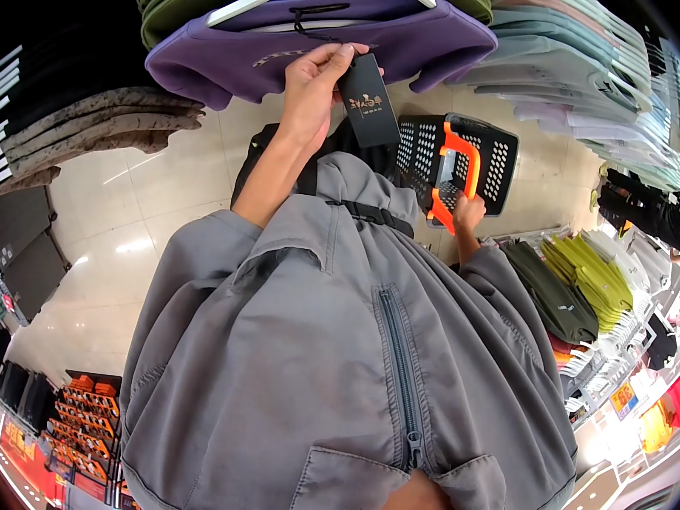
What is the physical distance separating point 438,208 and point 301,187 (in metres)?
0.559

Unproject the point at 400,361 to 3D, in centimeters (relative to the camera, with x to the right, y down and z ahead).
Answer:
(4.6, 8.1, 18.4)

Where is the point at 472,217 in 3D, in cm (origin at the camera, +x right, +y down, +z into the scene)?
(30.3, -8.8, 54.1)

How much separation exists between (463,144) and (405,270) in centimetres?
48.8

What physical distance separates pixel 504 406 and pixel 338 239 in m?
0.222

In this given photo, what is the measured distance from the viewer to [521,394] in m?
0.177

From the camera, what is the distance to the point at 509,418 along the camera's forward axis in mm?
152

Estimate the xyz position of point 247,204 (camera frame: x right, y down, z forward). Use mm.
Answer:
(-100, -55, 268)

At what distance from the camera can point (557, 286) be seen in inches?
38.69

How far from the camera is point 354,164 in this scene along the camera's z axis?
1.105 ft

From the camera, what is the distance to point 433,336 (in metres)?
0.188

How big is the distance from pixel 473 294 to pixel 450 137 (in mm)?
537

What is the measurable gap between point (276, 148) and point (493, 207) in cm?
111.8

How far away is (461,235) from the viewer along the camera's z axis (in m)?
0.496

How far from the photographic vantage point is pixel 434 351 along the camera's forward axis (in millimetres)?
181

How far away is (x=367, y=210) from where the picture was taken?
1.112 feet

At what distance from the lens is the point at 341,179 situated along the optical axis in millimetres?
322
